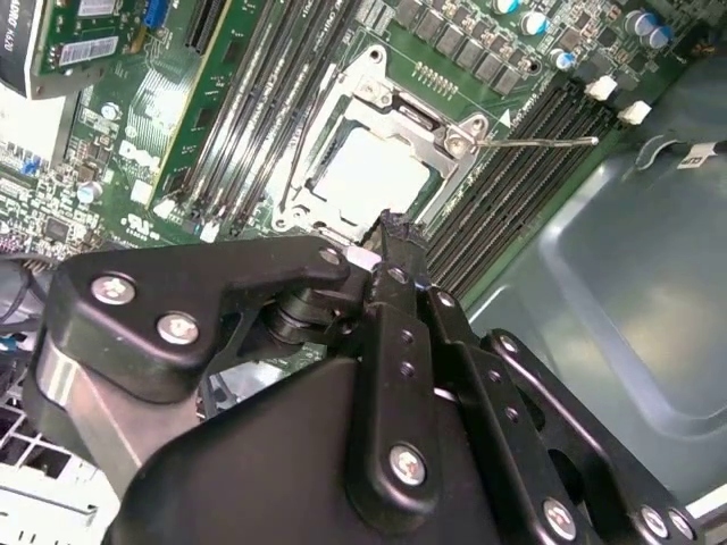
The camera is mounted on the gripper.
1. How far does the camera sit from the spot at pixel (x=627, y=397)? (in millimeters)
153 mm
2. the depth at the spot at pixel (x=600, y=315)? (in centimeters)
18.1 cm
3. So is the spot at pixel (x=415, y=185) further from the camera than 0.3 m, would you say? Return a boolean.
False
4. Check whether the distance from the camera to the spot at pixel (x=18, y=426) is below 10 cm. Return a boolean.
False
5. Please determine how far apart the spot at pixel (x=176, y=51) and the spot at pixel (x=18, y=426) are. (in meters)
0.217 m
